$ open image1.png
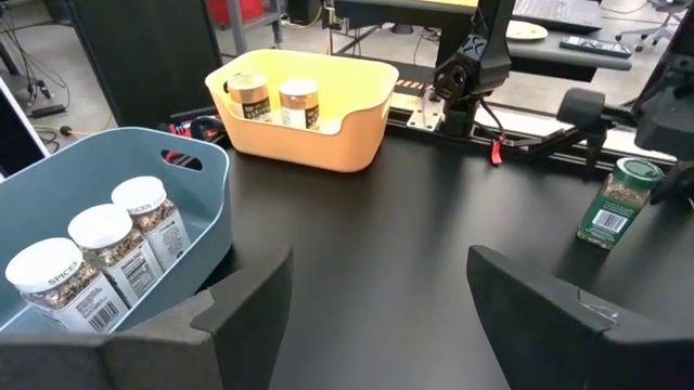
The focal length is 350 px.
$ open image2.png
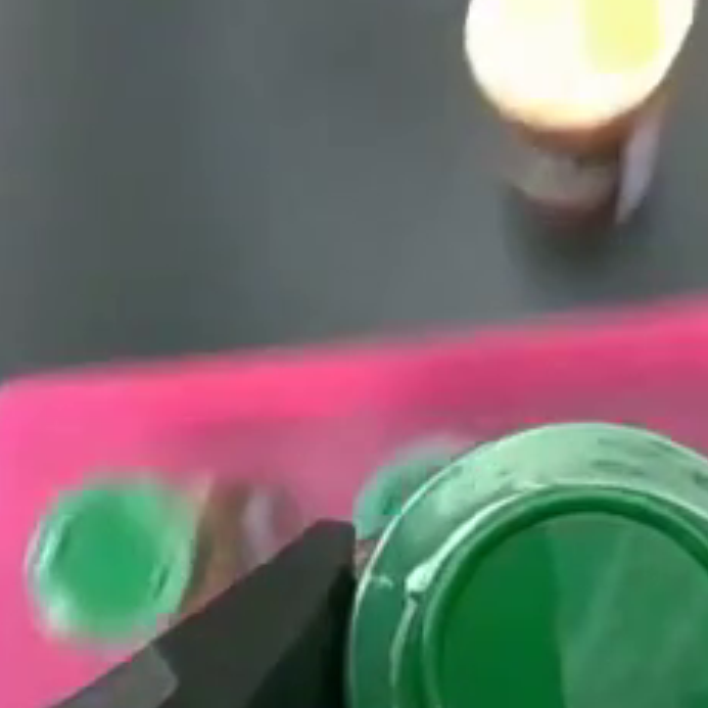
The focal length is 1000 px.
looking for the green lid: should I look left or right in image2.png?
left
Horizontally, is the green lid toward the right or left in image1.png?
right
